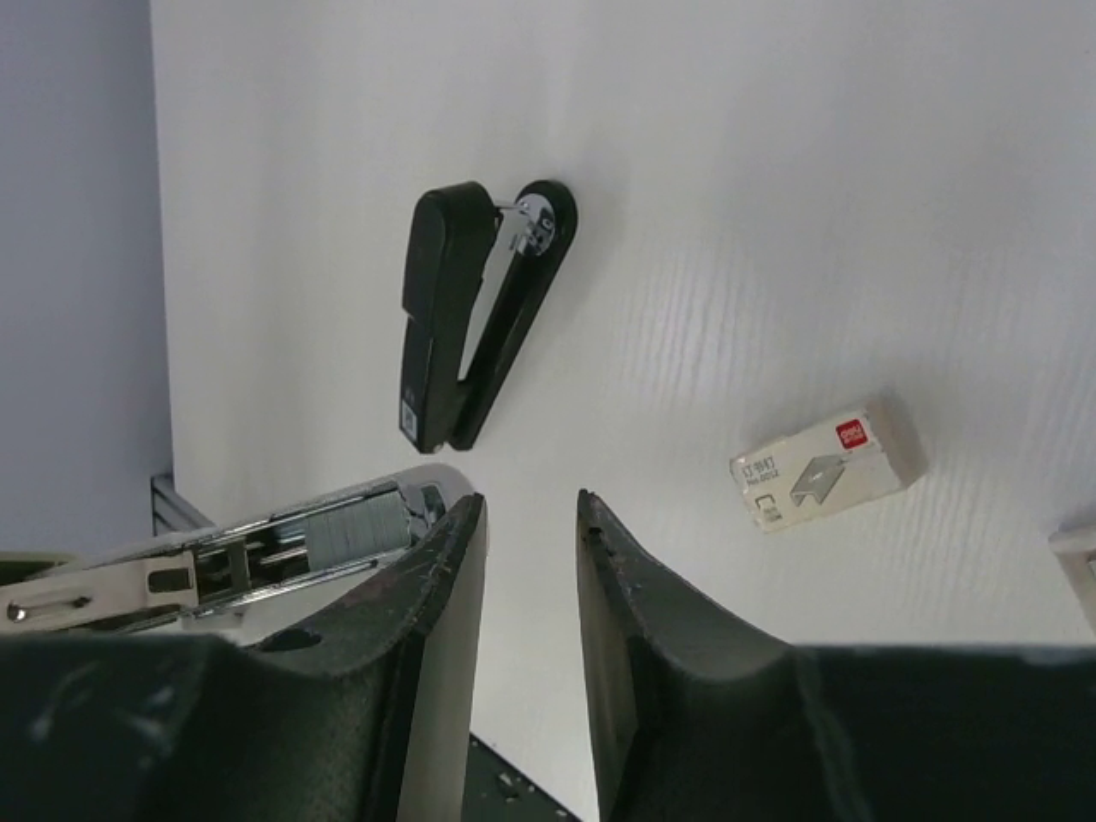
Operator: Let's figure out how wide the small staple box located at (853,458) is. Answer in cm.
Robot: 2.9
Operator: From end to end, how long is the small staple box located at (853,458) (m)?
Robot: 0.061
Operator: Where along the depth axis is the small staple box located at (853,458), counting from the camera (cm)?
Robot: 22.1
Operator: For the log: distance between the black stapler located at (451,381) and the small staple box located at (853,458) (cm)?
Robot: 18.9
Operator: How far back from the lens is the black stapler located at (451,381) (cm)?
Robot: 33.3
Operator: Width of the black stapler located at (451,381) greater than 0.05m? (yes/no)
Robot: Yes
